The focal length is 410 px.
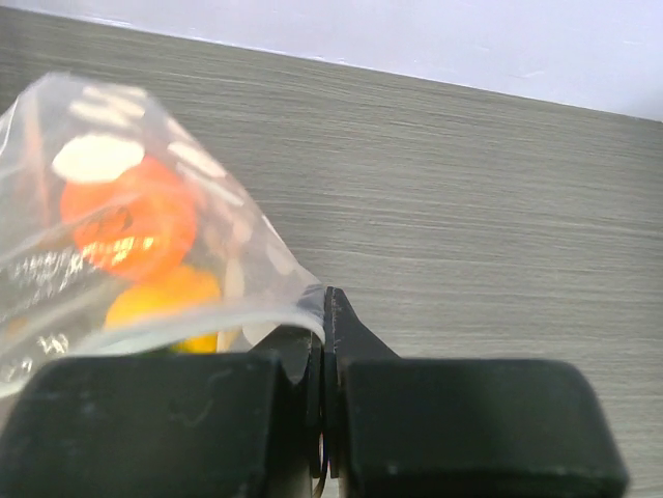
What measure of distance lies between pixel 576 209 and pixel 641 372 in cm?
18.0

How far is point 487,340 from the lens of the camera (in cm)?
38.4

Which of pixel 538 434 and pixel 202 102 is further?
pixel 202 102

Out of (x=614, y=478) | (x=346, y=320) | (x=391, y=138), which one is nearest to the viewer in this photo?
(x=614, y=478)

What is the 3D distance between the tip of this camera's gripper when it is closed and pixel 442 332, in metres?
0.258

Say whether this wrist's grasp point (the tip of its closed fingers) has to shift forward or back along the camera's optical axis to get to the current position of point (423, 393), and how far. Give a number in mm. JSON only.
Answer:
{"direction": "back", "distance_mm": 116}

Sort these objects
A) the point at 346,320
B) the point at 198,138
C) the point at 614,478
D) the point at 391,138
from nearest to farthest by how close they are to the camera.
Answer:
1. the point at 614,478
2. the point at 346,320
3. the point at 198,138
4. the point at 391,138

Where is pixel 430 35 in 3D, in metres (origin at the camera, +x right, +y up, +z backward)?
(0.091, 0.198, -0.375)

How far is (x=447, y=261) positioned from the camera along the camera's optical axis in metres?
0.393

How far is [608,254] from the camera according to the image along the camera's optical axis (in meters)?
0.434

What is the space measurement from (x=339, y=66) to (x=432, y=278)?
236 mm

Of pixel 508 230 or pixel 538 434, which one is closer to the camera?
pixel 538 434

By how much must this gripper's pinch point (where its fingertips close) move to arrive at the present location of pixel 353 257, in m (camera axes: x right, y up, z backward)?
(0.022, 0.009, -0.226)

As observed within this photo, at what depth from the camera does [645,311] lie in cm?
42.8

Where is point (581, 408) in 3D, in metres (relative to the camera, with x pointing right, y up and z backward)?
(0.020, -0.013, -0.032)

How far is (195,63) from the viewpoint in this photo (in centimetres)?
38.8

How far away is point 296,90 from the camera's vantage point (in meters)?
0.403

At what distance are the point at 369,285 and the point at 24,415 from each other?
34.7cm

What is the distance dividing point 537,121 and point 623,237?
15.9 cm

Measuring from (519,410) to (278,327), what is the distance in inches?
2.98

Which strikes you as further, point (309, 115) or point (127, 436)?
point (309, 115)

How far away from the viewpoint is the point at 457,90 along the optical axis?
442 millimetres

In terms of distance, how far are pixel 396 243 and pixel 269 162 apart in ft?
0.464

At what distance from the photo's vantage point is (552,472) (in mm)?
29

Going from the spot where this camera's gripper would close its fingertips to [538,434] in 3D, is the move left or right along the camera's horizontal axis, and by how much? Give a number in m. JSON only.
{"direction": "right", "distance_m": 0.019}

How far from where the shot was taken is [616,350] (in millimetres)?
410

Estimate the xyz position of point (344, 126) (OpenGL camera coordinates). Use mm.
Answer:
(11, 122, -404)
